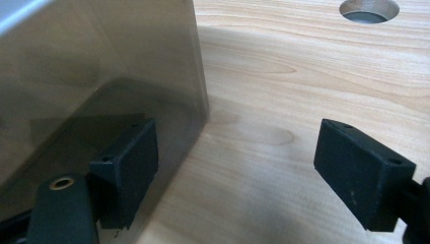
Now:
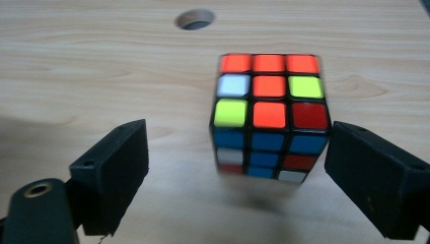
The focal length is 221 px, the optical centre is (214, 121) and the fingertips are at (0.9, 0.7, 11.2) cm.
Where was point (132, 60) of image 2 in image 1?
[296, 54]
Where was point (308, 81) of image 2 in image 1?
out of view
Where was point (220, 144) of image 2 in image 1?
out of view
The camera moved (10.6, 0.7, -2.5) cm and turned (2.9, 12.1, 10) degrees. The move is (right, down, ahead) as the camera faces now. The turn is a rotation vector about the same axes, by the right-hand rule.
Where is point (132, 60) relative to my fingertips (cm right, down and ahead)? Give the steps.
Match in image 1: (296, 54)
Lens distortion: small
Corrected for the turn = (296, 54) rotated by (-2.9, -12.1, -10) degrees = (235, 60)
Disparity in x = 235 - 132 = 103 px
Pixels from centre = 235 - 214 = 21 px
Depth = (focal length * move right - pixels from centre * move ahead) / disparity = (221 * 10.6 - 21 * (-2.5)) / 103 = (2342.6 - (-52.5)) / 103 = 2395.1 / 103 = 23.3 cm
Right of the camera = (x - centre x) * depth / focal length = (132 - 214) * 23.3 / 221 = -8.6 cm
Down from the camera = (y - centre y) * depth / focal length = (60 - 121) * 23.3 / 221 = -6.4 cm
From the fingertips = (right, down, depth) - fingertips = (-8.6, -6.4, 23.3) - (0.9, 0.7, 11.2) = (-9.5, -7.1, 12.1) cm
Between the fingers? no
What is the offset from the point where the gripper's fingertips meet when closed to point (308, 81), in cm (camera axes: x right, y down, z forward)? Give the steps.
Match in image 1: out of view, so can't triangulate
Estimated depth ≈ 11.8 cm
Right of the camera = (x - centre x) * depth / focal length = (308 - 214) * 11.8 / 221 = 5.0 cm
Down from the camera = (y - centre y) * depth / focal length = (81 - 121) * 11.8 / 221 = -2.1 cm
From the fingertips = (right, down, depth) - fingertips = (5.0, -2.1, 11.8) - (0.9, 0.7, 11.2) = (4.1, -2.8, 0.6) cm
Between the fingers? no
